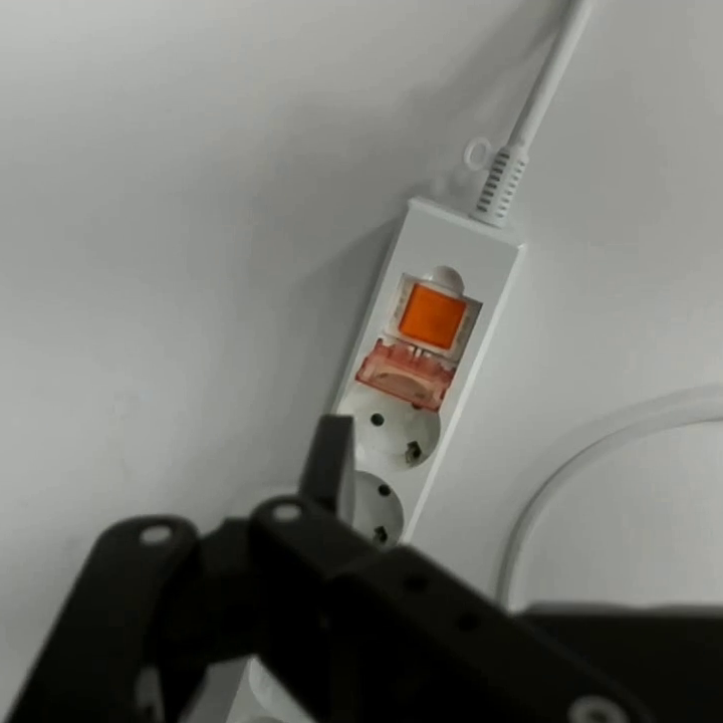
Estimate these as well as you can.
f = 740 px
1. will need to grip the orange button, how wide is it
2.3 centimetres
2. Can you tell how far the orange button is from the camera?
29.1 centimetres
